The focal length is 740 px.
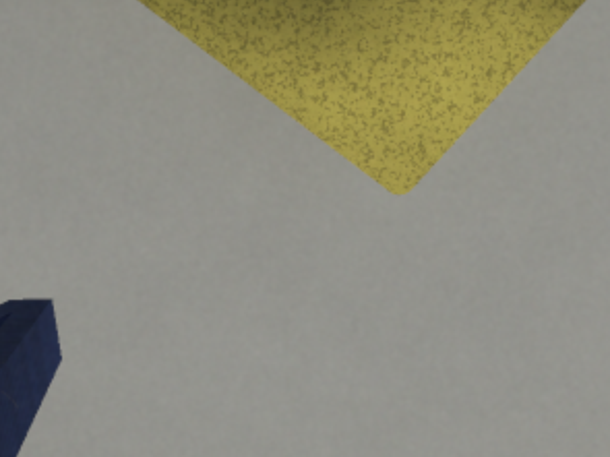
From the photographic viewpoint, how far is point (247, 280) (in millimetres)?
208

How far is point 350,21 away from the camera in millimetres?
144

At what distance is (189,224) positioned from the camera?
0.200 meters

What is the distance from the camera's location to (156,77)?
0.595 ft

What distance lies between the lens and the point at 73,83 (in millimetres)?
182
